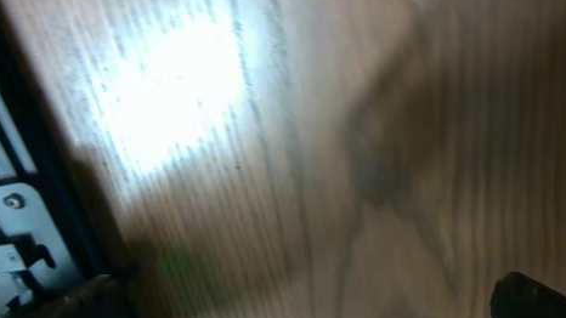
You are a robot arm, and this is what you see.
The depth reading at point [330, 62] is 18.7 centimeters.
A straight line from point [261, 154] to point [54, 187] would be 11.9 centimeters long.
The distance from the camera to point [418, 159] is 19.6 centimeters.
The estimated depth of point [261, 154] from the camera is 21.2 centimeters.
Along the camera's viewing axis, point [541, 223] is 19.7 centimeters out.
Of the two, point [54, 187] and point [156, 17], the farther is point [54, 187].
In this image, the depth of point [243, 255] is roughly 23.8 centimeters.
